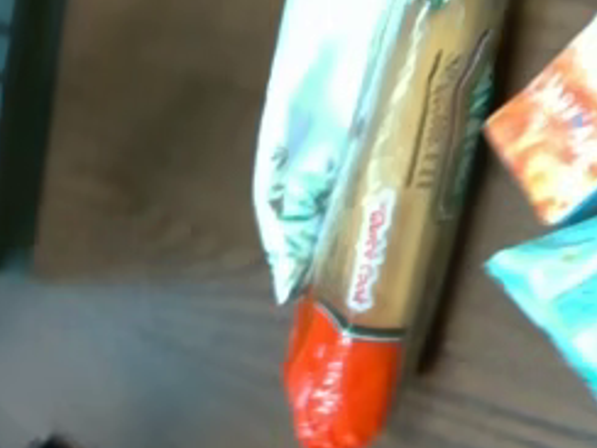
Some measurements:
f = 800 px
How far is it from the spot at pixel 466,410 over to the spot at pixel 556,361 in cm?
5.1 cm.
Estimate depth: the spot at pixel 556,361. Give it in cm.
32.0 cm.
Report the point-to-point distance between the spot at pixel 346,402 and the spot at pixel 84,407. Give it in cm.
31.6 cm.
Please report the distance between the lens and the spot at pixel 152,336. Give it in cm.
52.9 cm.
